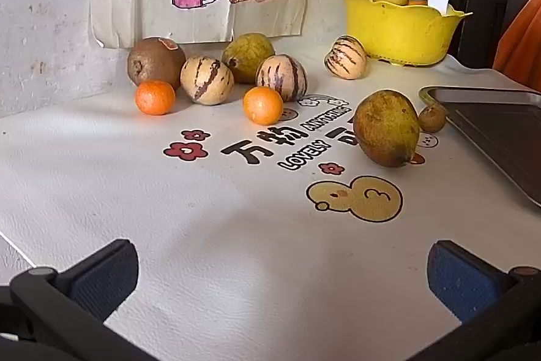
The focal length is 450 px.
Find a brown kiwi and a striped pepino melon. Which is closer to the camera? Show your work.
Brown kiwi: at (154, 59), depth ≈ 39.9 cm
Striped pepino melon: at (279, 72), depth ≈ 44.0 cm
Comparison: 39.9 < 44.0
Closer to the camera: brown kiwi
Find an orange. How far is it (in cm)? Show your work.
Pixel: (263, 103)
Edge pixels: (243, 99), (281, 112)
Size in pixels = √((281 − 243)² + (112 − 99)²) = 40 px
Actual size ≈ 3.4 cm
Distance = focal length × actual size ÷ size in pixels = 450 × 3.4 ÷ 40 = 38.2 cm
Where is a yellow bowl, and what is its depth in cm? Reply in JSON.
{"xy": [395, 34], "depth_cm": 64.4}
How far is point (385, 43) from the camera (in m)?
0.660
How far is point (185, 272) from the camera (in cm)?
20.6
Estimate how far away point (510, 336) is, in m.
0.066
